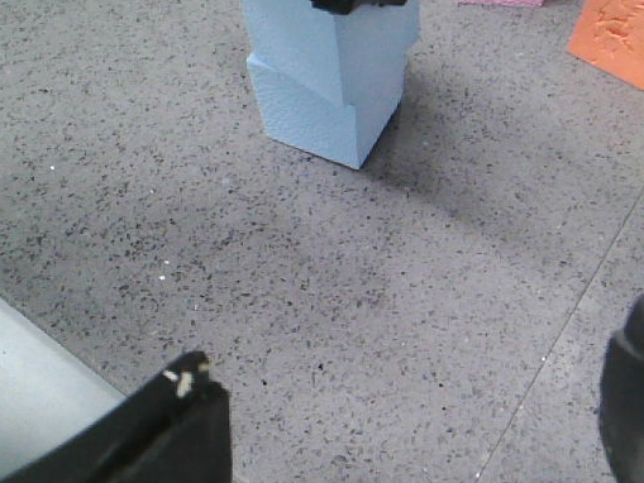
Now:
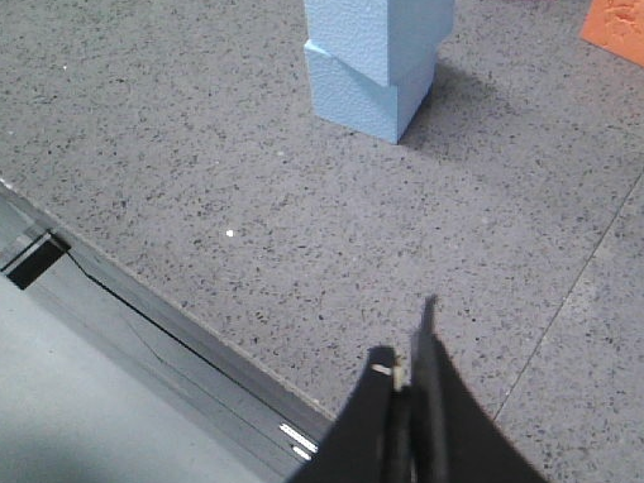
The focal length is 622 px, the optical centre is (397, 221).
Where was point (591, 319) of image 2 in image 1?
[574, 384]
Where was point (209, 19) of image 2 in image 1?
[151, 20]
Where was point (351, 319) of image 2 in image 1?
[299, 384]
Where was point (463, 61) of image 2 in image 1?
[437, 75]
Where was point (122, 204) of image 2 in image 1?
[37, 240]
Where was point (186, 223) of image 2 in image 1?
[112, 264]
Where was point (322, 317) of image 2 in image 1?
[265, 382]
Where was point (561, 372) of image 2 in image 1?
[538, 449]
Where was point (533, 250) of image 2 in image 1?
[510, 301]
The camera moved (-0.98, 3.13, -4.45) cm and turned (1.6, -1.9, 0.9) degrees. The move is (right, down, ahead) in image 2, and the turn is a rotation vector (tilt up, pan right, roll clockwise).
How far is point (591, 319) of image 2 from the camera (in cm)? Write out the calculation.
In image 1: (574, 384)
Lens distortion: small
Without the rotation = (574, 384) rotated by (-1.6, 1.9, -0.9) degrees = (601, 401)
Shift in y = 401 - 319 = 82 px
Pixels from centre = 401 - 221 = 180 px
Depth = (focal length * move down - pixels from centre * move ahead) / shift = (622 * 3.13 - 180 * (-4.45)) / 82 = (1946.86 - (-801)) / 82 = 2747.86 / 82 = 33.5 cm
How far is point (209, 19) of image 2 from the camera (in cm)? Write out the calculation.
In image 1: (151, 20)
Lens distortion: small
Without the rotation = (151, 20) rotated by (-1.6, 1.9, -0.9) degrees = (174, 45)
Shift in x = 174 - 209 = -35 px
Pixels from centre = 174 - 397 = -223 px
Depth = (focal length * move right - pixels from centre * move ahead) / shift = (622 * (-0.98) - (-223) * (-4.45)) / (-35) = (-609.56 - 992.35) / (-35) = -1601.91 / (-35) = 45.8 cm
